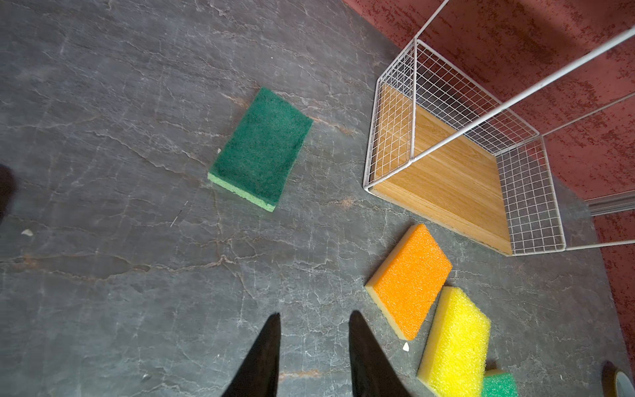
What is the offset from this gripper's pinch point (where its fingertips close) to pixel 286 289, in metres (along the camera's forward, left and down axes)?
(0.125, 0.027, 0.034)

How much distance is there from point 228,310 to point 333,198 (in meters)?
0.155

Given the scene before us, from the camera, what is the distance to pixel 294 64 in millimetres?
311

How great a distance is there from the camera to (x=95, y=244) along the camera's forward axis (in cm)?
17.0

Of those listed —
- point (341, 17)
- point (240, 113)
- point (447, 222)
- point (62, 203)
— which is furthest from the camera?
point (341, 17)

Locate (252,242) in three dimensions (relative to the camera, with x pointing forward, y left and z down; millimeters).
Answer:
(219, 61, 42)

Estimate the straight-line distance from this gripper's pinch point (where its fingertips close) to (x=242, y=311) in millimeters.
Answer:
130

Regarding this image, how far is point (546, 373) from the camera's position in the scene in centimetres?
34.3

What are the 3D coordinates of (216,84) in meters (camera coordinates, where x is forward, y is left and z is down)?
(0.252, 0.111, -0.119)

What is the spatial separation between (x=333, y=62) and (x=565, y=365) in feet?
1.950

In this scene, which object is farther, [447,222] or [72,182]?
[447,222]

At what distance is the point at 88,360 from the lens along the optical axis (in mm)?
152

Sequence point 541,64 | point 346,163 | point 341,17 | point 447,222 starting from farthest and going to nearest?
point 541,64 > point 341,17 > point 447,222 > point 346,163

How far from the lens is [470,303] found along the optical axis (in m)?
0.291

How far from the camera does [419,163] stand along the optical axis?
34.0 centimetres

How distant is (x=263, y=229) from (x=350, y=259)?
0.105 metres

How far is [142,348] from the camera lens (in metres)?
0.165

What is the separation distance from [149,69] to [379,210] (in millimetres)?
298

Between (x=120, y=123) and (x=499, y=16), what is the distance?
1.863 feet

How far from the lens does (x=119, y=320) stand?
16.4 cm

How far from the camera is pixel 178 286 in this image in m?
0.185

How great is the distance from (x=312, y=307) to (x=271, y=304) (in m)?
0.042

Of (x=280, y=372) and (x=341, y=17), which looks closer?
(x=280, y=372)

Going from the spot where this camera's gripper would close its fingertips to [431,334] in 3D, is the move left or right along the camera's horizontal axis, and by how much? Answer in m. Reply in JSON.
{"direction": "right", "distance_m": 0.143}

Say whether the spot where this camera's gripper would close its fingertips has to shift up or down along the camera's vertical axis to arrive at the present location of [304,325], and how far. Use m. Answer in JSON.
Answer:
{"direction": "down", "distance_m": 0.066}

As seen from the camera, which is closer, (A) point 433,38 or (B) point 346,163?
(B) point 346,163

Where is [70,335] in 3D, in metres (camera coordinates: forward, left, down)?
(0.152, 0.167, 0.089)
